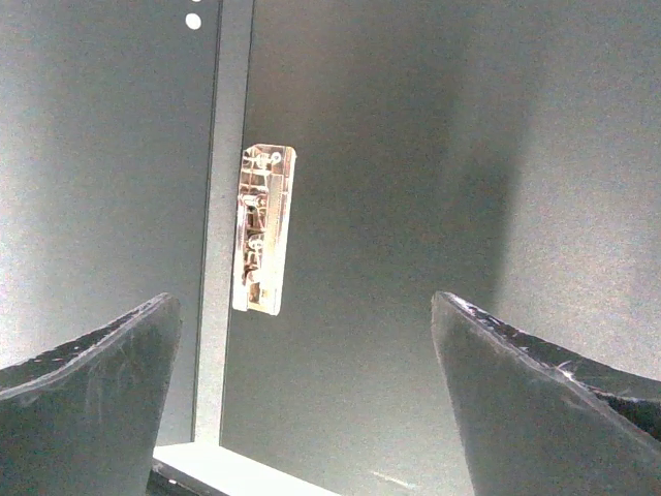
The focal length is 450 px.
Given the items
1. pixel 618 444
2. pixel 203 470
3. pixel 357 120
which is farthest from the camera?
pixel 203 470

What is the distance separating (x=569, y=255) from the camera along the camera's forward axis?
0.214m

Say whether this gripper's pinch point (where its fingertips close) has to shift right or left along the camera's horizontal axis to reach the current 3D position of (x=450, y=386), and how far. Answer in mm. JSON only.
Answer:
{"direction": "right", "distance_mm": 44}

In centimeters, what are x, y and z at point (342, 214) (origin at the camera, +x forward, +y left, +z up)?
(25.0, -0.6, 1.9)

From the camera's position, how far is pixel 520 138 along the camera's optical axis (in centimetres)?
21.4

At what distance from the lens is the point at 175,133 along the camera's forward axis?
271mm

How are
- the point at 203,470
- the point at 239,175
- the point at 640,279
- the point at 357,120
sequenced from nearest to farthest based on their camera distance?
the point at 640,279 → the point at 357,120 → the point at 239,175 → the point at 203,470

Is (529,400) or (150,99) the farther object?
(150,99)

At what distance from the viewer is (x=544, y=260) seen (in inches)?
8.56

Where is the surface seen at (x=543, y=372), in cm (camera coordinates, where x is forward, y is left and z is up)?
(8.3, -3.9, -2.3)

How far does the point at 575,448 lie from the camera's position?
7.2 centimetres

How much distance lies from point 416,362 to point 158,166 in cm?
19.3

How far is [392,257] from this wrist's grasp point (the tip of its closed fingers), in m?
0.104

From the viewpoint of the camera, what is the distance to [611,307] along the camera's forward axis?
0.210 m

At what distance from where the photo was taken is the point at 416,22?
0.224m

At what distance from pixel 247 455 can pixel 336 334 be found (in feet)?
0.368

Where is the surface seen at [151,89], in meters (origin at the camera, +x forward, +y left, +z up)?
(0.265, 0.110, 0.097)

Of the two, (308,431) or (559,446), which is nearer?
(559,446)

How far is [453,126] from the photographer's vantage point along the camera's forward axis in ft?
0.734

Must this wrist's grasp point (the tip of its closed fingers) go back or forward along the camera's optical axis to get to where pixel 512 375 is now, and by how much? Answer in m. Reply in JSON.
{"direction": "back", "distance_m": 0.056}

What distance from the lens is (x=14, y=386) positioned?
69mm

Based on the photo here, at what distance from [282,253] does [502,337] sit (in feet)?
0.582

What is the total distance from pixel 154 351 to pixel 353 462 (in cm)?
18.9

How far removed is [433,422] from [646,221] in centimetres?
14.3

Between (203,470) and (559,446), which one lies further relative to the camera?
(203,470)

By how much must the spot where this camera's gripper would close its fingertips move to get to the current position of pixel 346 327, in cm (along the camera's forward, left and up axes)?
(10.9, -1.8, -2.8)

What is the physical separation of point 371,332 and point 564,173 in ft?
0.412
